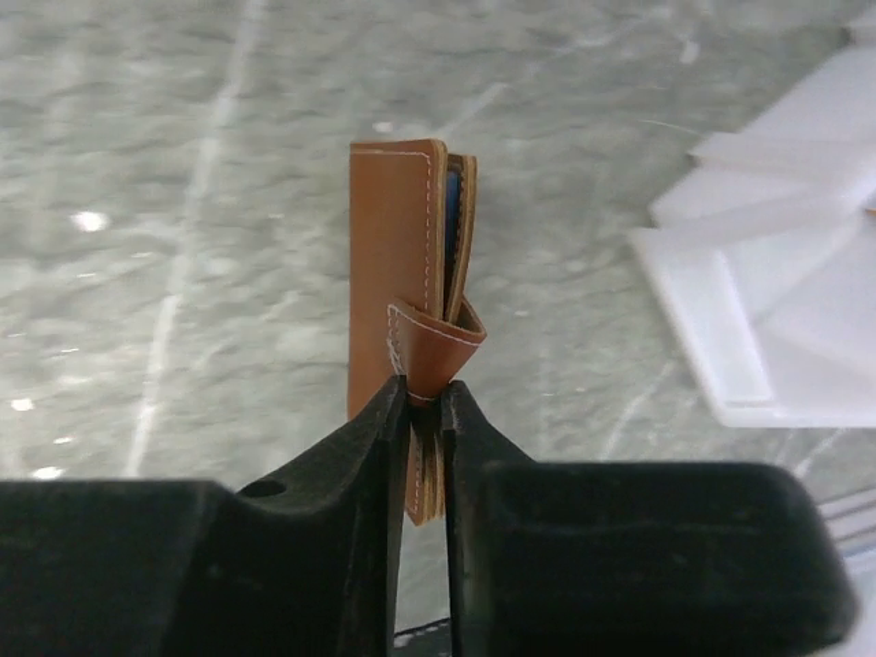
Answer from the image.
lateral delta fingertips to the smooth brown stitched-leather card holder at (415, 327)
Left 0.005 m.
